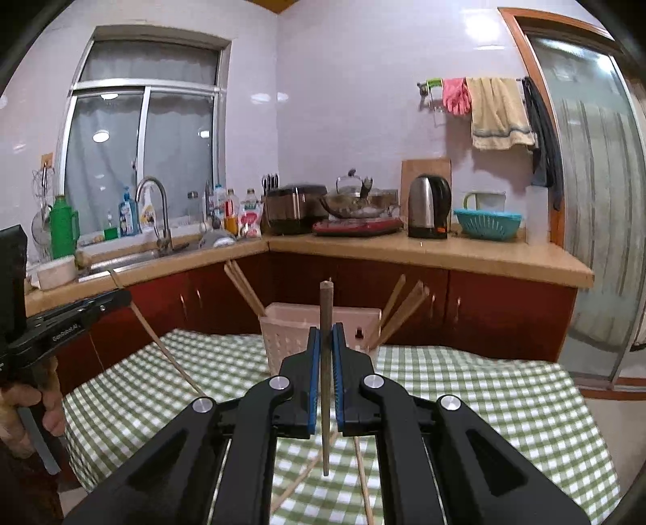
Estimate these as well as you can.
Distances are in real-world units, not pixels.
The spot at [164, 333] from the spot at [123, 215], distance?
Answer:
73.3cm
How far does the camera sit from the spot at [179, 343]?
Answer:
55.7cm
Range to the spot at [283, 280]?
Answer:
101.6cm
